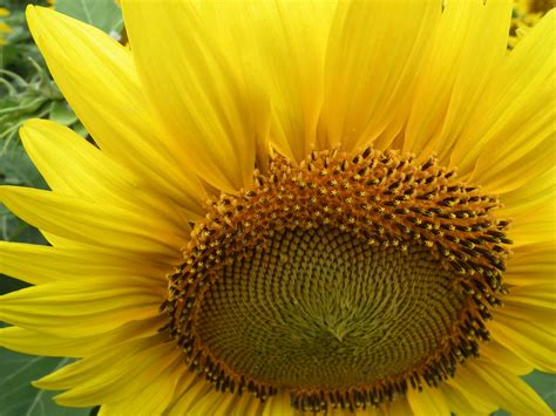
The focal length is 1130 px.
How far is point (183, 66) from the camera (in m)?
0.361
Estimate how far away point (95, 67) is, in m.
0.367
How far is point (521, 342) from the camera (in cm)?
42.8
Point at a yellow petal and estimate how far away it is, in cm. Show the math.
Location: (112, 102)
Edge pixels: (29, 6), (198, 212)
Size in the image = √((198 - 29)² + (212 - 6)²) = 266 px
True size ≈ 8.7 cm
Distance = focal length · true size / size in the image = 1130 · 8.7 / 266 = 37.0 cm
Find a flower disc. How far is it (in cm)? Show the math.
Location: (339, 280)
Edge pixels: (170, 318), (508, 243)
Size in the image = √((508 - 170)² + (318 - 243)²) = 346 px
True size ≈ 12.2 cm
Distance = focal length · true size / size in the image = 1130 · 12.2 / 346 = 39.8 cm
